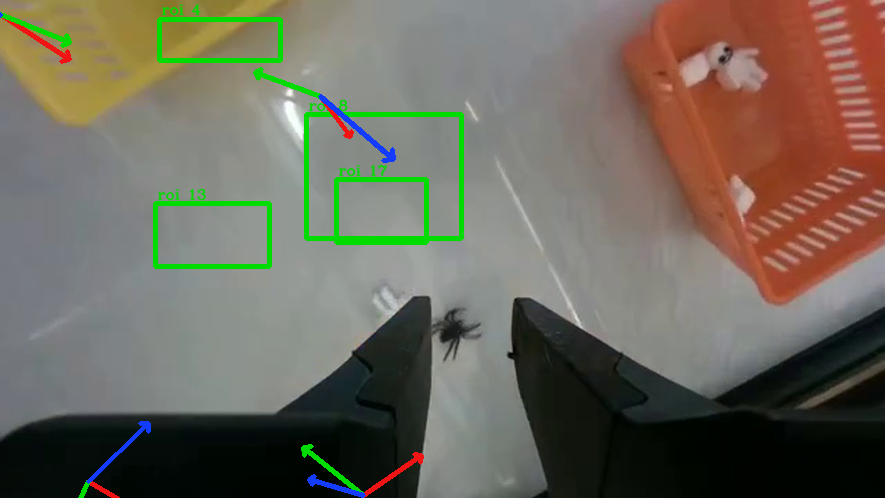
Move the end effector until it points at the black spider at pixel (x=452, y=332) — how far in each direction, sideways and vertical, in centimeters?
0.4 cm left, then 8.5 cm down
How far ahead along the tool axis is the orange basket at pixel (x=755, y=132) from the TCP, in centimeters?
about 15.4 cm
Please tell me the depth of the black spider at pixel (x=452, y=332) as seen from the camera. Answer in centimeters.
about 26.5 cm
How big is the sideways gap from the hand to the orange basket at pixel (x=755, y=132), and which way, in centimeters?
16.1 cm right
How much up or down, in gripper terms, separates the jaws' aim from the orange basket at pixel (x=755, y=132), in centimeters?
2.9 cm up
